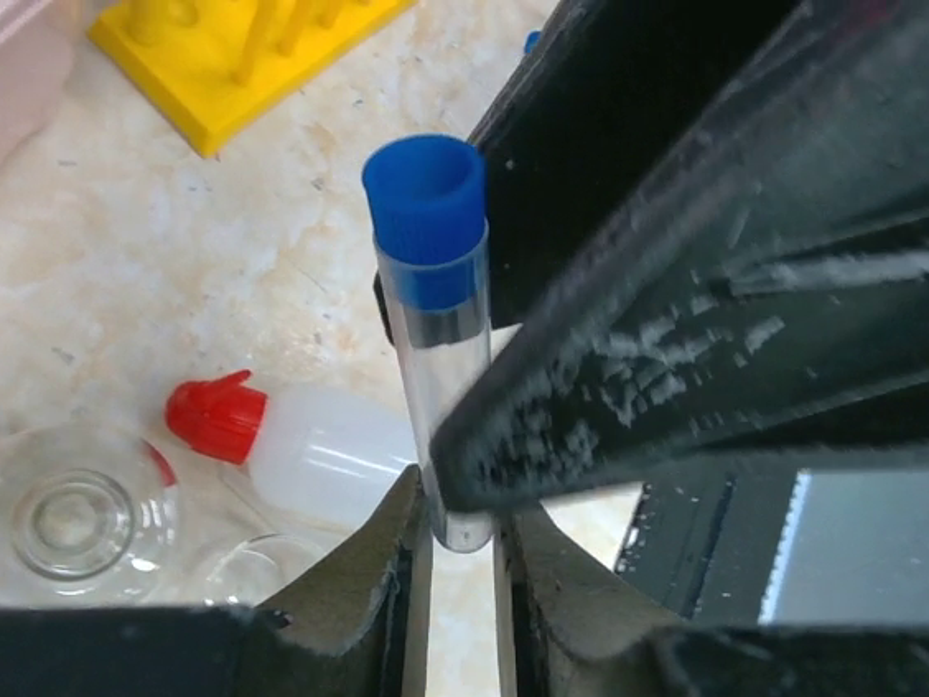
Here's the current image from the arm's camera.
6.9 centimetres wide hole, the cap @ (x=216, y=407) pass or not Yep
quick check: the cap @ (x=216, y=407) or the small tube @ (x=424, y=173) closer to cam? The small tube
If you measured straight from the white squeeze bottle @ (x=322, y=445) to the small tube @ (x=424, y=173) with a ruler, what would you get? 24.9 centimetres
